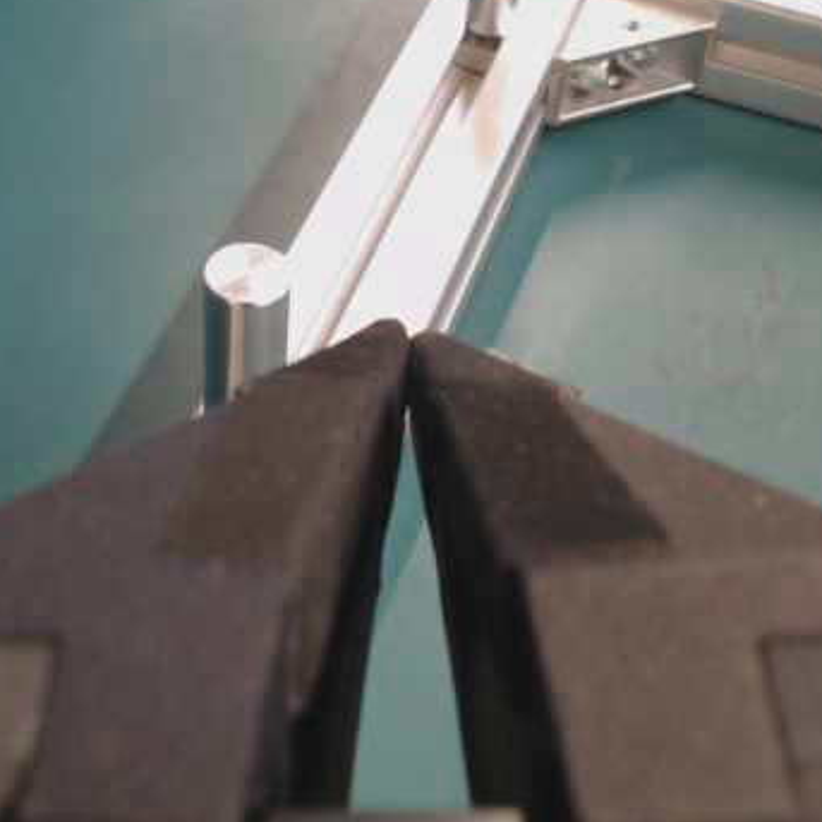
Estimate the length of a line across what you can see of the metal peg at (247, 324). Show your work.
True size ≈ 1.1 cm
Edges: (204, 324), (288, 324)
Size in pixels = 288 - 204 = 84 px
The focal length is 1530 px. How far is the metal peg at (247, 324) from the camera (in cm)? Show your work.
Depth = focal length · true size / size in pixels = 1530 · 1.1 / 84 = 20.0 cm
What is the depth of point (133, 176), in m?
0.345
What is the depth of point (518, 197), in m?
0.346
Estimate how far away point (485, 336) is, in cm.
31.7
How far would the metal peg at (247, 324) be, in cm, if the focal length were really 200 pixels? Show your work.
Depth = focal length · true size / size in pixels = 200 · 1.1 / 84 = 2.6 cm
